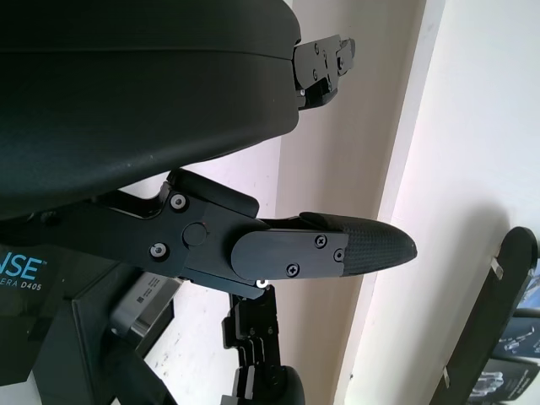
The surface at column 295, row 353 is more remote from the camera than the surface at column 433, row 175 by 0.340 m.
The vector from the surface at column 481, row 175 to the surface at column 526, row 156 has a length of 0.082 m.
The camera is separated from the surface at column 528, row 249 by 0.641 m.
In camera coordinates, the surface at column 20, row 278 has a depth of 0.126 m.
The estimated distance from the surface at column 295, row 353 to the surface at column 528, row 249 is 0.676 m.
